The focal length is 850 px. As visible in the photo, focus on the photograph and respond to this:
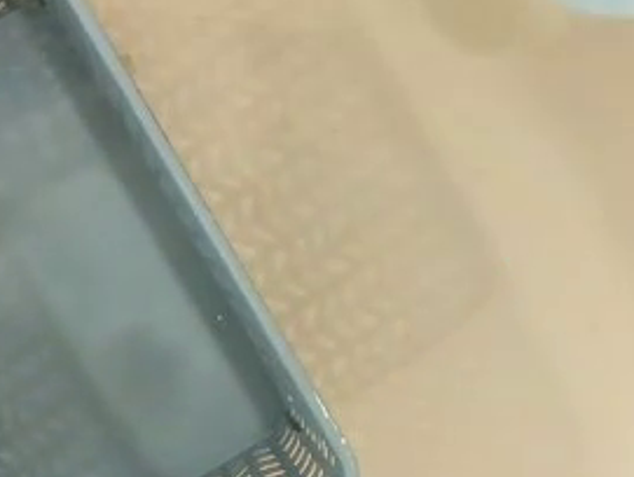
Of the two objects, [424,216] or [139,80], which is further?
[424,216]

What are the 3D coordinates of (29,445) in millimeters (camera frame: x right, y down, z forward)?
(-160, 117, 445)

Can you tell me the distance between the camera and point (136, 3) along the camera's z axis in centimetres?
45.0

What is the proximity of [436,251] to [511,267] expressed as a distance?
0.158 feet

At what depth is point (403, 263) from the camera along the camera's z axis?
1.582 feet

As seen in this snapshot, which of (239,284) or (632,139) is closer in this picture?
(239,284)

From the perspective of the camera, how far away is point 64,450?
0.449 m

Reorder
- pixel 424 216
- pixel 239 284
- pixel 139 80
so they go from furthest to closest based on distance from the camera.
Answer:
pixel 424 216
pixel 139 80
pixel 239 284

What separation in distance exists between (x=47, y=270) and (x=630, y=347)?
1.169 ft

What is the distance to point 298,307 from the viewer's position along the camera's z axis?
1.551 feet

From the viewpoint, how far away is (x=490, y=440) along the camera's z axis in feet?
1.630

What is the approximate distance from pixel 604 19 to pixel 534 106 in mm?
77

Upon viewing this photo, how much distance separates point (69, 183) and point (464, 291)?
23.3cm

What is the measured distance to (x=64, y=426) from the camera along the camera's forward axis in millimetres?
448

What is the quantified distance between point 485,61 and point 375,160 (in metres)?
0.090

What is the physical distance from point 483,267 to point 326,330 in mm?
100

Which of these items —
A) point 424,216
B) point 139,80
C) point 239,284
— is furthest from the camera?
point 424,216

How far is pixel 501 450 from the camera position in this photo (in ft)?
1.636

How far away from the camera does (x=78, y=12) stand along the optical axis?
32.4 cm

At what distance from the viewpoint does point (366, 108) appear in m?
0.474

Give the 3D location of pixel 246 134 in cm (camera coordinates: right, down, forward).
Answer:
(-3.8, -5.8, 46.4)

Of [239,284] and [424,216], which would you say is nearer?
[239,284]

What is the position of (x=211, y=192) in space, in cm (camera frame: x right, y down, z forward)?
(-5.7, -2.5, 46.2)
